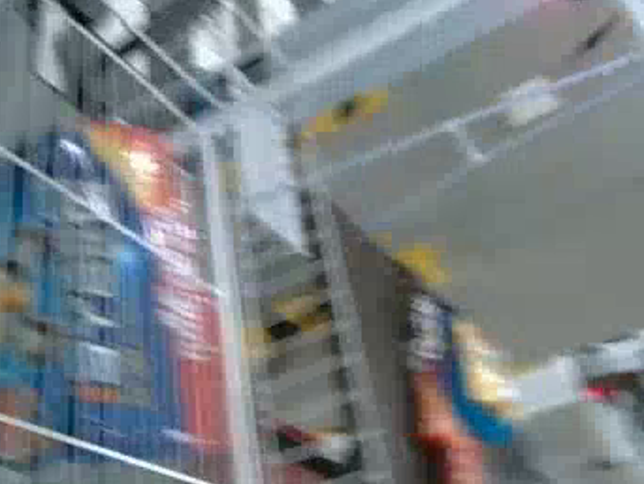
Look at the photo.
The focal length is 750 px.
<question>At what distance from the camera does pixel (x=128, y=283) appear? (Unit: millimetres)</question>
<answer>The distance from the camera to pixel (x=128, y=283) is 532 millimetres.</answer>
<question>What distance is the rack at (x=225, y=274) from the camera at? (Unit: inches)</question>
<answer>From where the picture was taken, the rack at (x=225, y=274) is about 23.2 inches away.</answer>
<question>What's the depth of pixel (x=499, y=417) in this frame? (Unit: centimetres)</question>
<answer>The depth of pixel (x=499, y=417) is 170.4 centimetres.</answer>
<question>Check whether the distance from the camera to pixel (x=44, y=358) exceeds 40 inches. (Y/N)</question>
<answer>N.</answer>
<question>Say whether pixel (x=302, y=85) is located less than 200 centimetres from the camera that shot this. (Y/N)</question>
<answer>Y.</answer>
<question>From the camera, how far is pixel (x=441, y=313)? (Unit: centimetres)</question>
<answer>Seen from the camera, pixel (x=441, y=313) lies at a depth of 169.9 centimetres.</answer>
